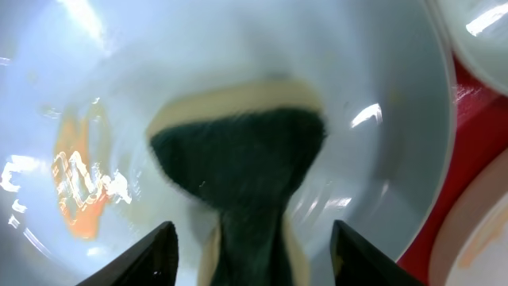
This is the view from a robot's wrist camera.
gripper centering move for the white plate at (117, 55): left 4 cm, then up 6 cm
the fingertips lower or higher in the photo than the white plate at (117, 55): lower
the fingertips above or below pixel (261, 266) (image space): above
